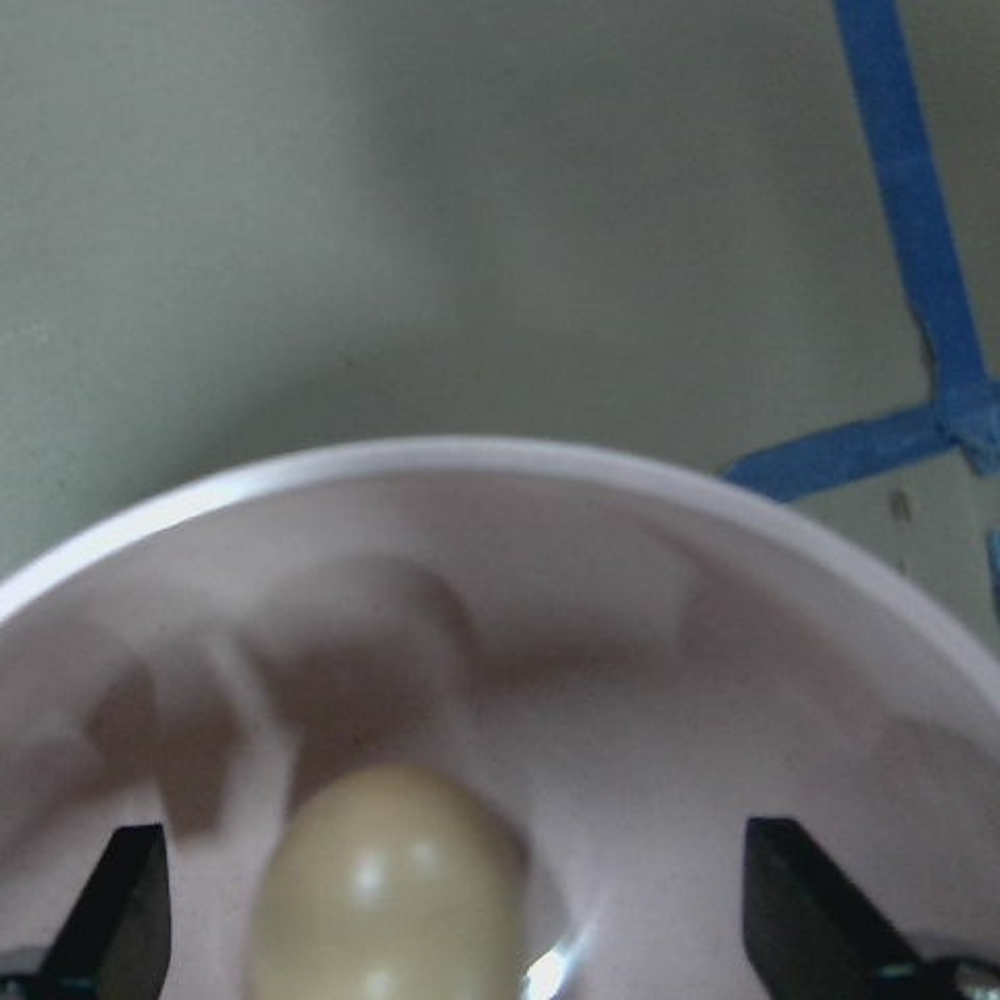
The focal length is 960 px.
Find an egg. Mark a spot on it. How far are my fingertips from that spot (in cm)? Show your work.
Where the fingertips would meet: at (446, 849), depth ≈ 16.0 cm
Egg: at (388, 888), depth ≈ 14.2 cm
Forward = object depth − fingertip depth = 14.2 − 16.0 = -1.8 cm
Right of the fingertips ≈ -1.0 cm
Down from the fingertips ≈ -0.1 cm
Straight-line distance = √(forward² + right² + down²) = √((-1.8)² + (-1.0)² + (-0.1)²) = 2.1 cm
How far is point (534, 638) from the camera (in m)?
0.160
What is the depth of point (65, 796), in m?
0.143
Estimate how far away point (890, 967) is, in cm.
11.0
